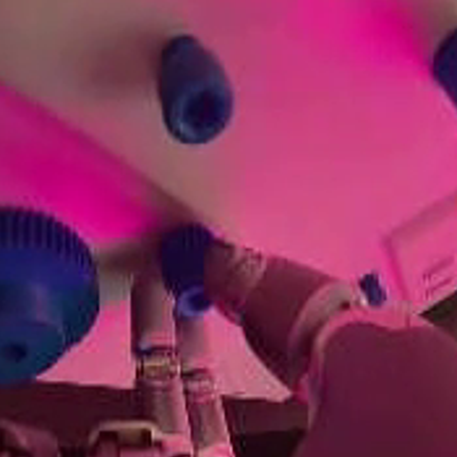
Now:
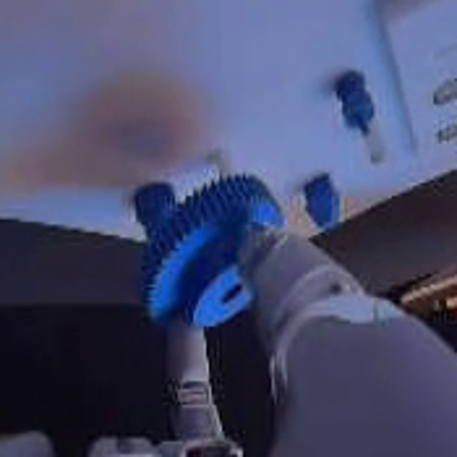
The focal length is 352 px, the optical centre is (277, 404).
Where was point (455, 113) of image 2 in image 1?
[438, 278]
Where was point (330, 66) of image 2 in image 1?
[355, 271]
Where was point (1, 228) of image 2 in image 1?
[104, 399]
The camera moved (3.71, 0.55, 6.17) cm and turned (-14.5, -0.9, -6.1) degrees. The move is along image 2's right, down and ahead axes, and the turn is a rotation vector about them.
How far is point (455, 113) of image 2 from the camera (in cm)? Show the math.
Same point in image 1: (438, 278)
Lens distortion: too large to triangulate
Depth ≈ 14.6 cm
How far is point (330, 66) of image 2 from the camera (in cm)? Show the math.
Same point in image 1: (355, 271)
Lens distortion: too large to triangulate
Depth ≈ 11.5 cm
